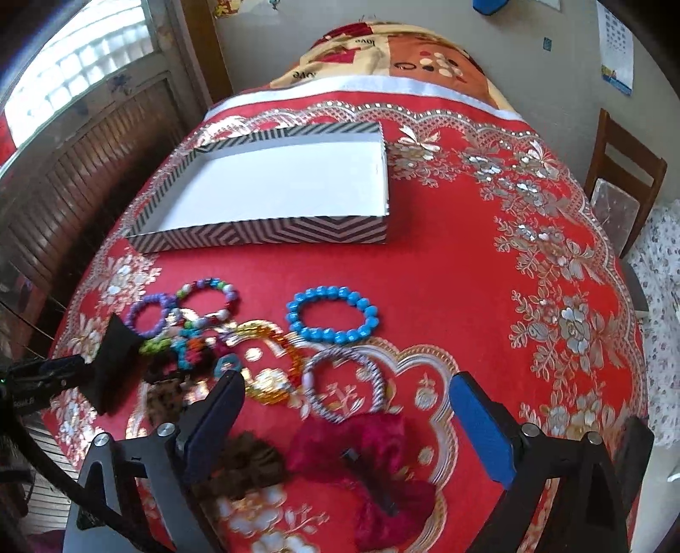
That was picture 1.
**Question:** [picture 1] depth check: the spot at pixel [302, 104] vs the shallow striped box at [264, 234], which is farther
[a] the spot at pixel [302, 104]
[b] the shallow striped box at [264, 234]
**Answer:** a

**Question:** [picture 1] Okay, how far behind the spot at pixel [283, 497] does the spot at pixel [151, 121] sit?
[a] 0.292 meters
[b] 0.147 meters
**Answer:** a

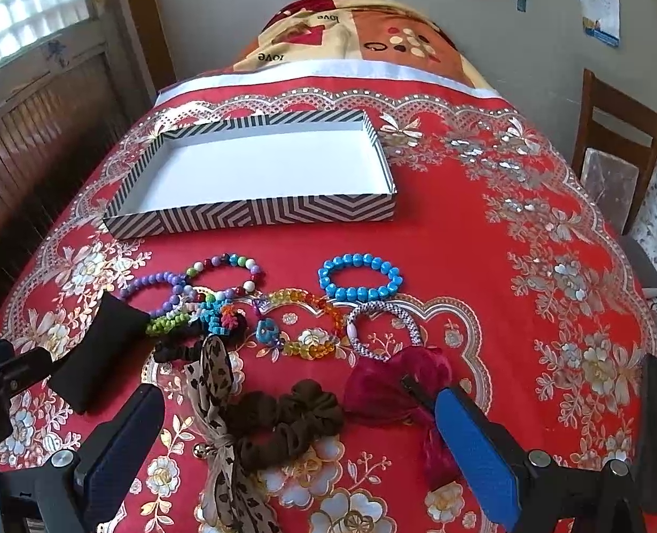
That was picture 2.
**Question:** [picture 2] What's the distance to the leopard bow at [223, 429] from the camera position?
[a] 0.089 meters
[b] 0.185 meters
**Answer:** b

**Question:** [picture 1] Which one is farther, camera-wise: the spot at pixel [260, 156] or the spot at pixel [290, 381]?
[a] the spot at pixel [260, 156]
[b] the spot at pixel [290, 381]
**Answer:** a

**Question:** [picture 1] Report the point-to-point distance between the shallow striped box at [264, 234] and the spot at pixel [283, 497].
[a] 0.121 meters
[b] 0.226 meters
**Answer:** b

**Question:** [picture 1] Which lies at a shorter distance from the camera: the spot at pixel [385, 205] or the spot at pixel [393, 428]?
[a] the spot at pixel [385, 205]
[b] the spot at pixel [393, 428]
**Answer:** b

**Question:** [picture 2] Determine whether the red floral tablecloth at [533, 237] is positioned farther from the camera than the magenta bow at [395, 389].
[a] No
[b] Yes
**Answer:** b

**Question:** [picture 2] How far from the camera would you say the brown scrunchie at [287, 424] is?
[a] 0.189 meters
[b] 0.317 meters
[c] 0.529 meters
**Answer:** a

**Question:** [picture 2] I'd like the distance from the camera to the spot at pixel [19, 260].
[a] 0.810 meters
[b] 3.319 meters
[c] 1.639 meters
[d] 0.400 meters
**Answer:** d

